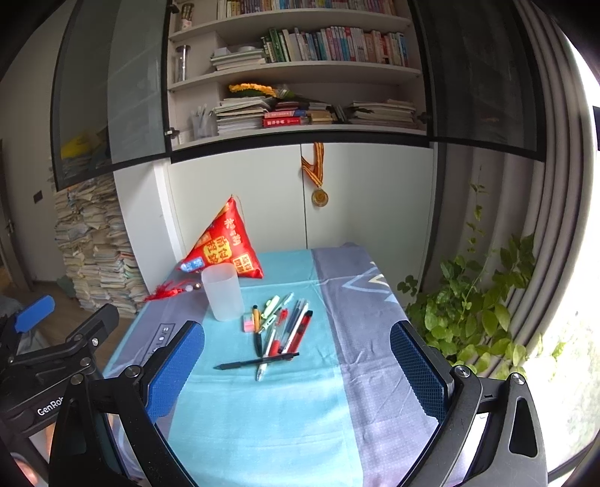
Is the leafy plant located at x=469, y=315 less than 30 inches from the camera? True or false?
True.
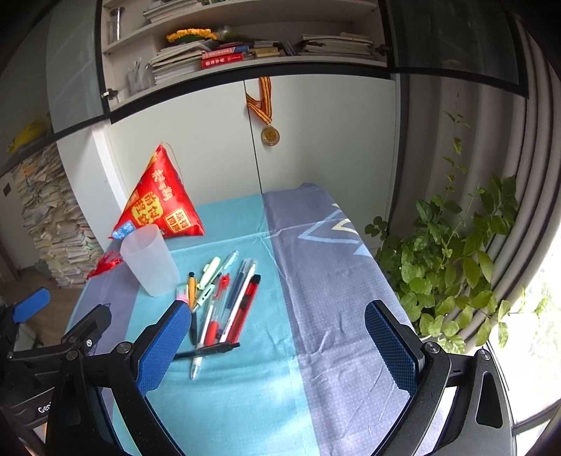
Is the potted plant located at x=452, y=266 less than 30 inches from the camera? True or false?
True.
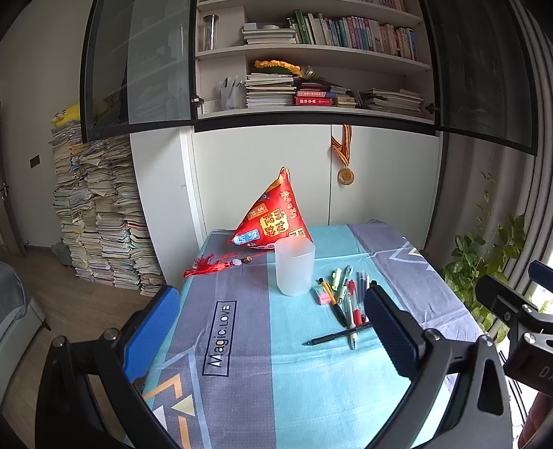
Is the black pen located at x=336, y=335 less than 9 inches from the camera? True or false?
False.
